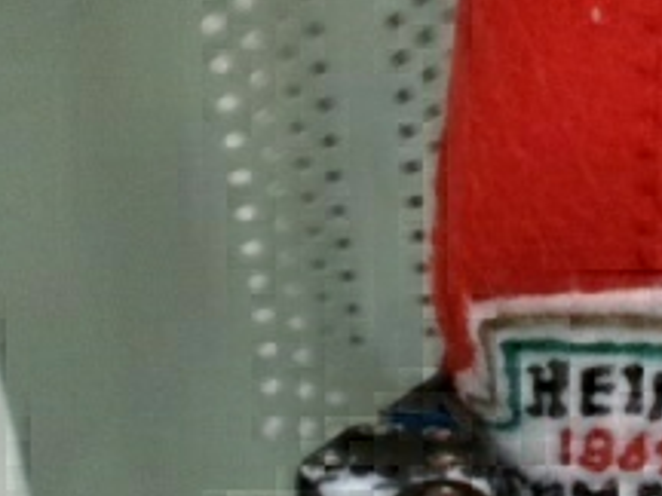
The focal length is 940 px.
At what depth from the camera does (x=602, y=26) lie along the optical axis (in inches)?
5.30

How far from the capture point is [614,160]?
13.4 centimetres

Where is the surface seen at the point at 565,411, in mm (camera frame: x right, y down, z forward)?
(34, 24, 135)

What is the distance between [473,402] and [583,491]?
0.069 feet

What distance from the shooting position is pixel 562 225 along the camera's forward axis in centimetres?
13.7

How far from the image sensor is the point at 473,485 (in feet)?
0.377

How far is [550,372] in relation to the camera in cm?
13.6

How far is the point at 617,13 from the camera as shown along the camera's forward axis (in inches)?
5.27

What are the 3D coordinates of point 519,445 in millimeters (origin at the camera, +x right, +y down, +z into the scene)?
(27, 29, 136)

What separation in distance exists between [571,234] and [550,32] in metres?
0.030

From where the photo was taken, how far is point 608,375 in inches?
5.28

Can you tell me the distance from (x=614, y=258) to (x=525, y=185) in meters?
0.017

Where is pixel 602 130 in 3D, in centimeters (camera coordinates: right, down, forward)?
(4.0, -1.7, 13.5)

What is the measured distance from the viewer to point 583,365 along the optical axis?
0.443 feet

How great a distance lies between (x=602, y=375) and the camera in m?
0.134
